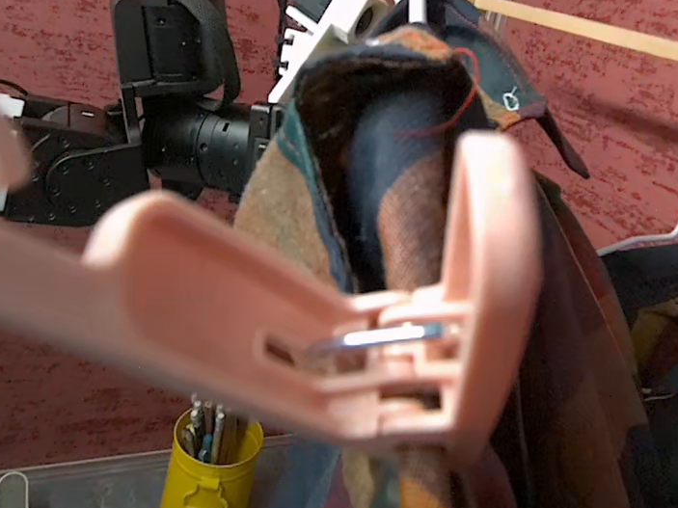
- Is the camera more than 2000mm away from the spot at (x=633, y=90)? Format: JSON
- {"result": false}
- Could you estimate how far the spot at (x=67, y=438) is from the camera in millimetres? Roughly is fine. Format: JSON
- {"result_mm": 889}
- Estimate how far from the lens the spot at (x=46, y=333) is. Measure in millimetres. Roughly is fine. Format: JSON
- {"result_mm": 70}
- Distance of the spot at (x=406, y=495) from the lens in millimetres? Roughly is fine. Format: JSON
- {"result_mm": 82}
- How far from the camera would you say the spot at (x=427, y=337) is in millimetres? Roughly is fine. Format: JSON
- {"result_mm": 86}
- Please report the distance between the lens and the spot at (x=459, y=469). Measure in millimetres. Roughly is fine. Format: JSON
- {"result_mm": 86}
